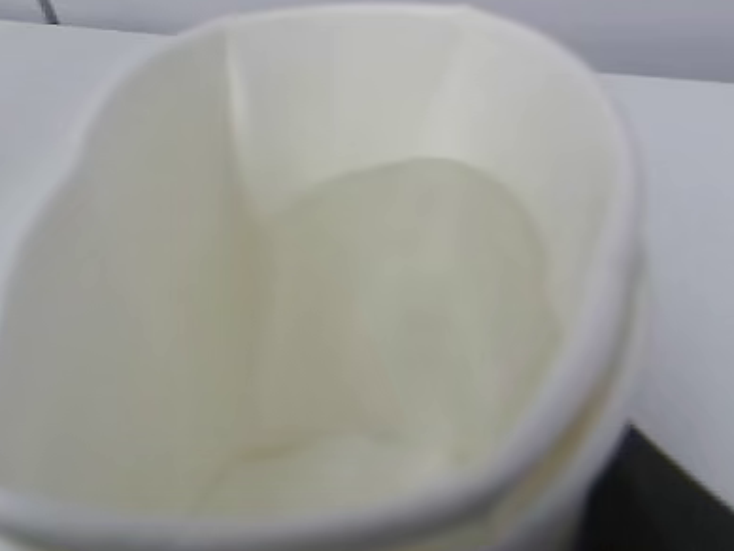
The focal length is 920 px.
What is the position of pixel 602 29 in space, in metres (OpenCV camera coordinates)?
(0.084, -0.088, 0.328)

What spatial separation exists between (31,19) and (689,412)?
0.363 meters

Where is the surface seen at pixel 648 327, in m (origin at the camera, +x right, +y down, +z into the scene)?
(0.072, 0.013, 0.239)

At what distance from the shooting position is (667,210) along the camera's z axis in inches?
10.65

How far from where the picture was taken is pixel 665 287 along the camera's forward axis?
0.251 metres

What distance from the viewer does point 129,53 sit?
1.310ft

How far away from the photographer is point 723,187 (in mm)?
273

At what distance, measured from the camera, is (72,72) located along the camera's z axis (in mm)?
396

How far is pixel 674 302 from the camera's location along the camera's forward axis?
0.809 ft

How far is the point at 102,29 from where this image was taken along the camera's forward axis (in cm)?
43.1

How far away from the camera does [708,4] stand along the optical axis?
1.007 feet

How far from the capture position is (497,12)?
1.115 feet

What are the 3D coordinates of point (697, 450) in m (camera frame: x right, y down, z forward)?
(0.076, 0.040, 0.216)
